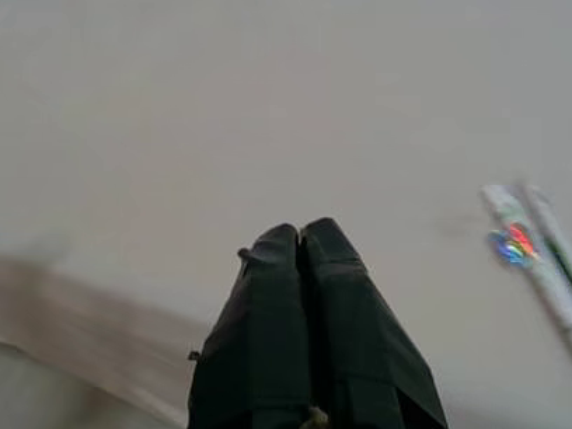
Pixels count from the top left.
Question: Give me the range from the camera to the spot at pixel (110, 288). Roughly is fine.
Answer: It's roughly 41 centimetres from the lens.

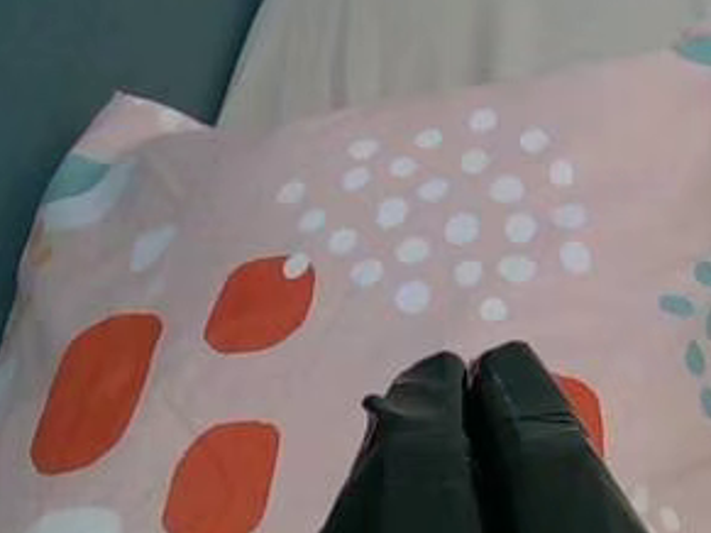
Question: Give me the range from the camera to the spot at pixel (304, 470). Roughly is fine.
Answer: It's roughly 32 centimetres from the lens.

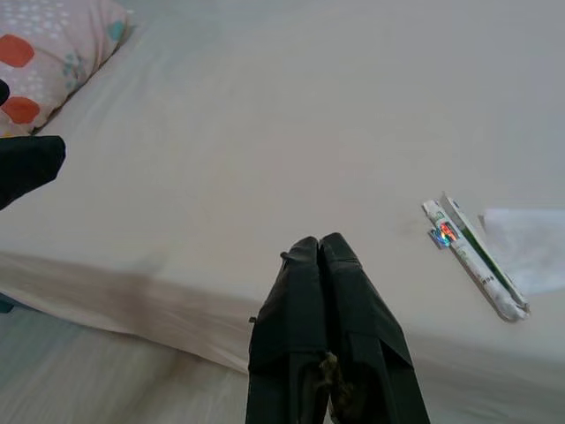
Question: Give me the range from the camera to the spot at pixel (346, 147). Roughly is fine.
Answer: It's roughly 47 centimetres from the lens.

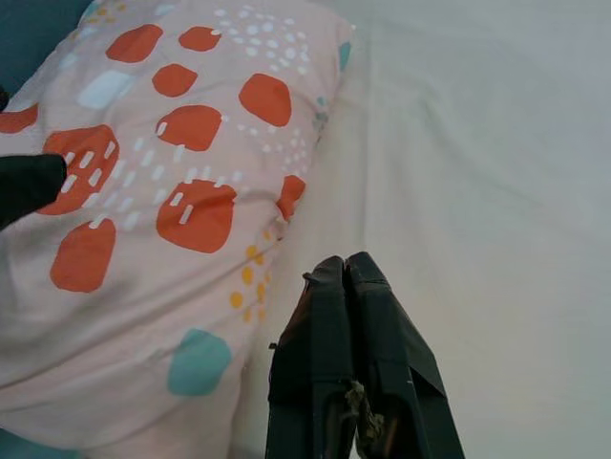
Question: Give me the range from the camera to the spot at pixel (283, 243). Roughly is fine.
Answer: It's roughly 42 centimetres from the lens.

